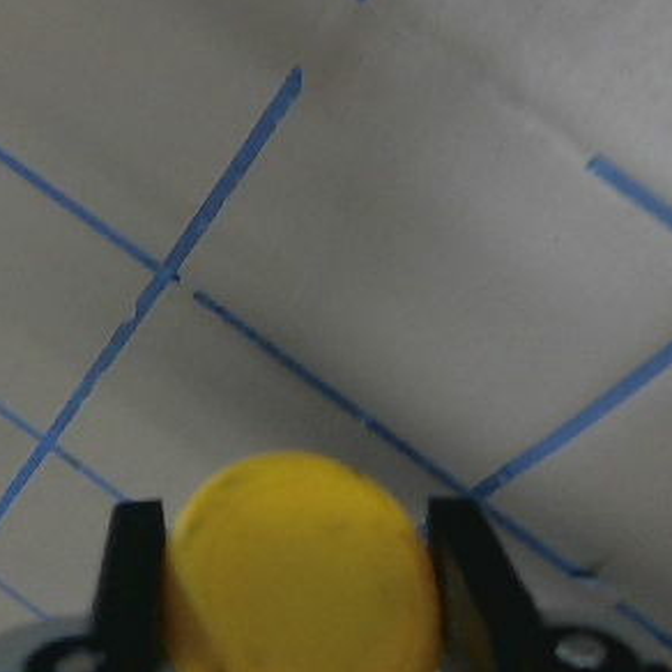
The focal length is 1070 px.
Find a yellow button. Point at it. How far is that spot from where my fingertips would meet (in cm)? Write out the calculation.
Where the fingertips would meet: at (295, 565), depth ≈ 16.0 cm
Yellow button: at (300, 588), depth ≈ 14.0 cm
Forward = object depth − fingertip depth = 14.0 − 16.0 = -2.0 cm
Right of the fingertips ≈ -0.1 cm
Down from the fingertips ≈ -0.4 cm
Straight-line distance = √(forward² + right² + down²) = √((-2.0)² + (-0.1)² + (-0.4)²) = 2.0 cm
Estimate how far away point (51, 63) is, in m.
0.622
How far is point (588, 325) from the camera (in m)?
0.567
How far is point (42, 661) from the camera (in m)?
0.113
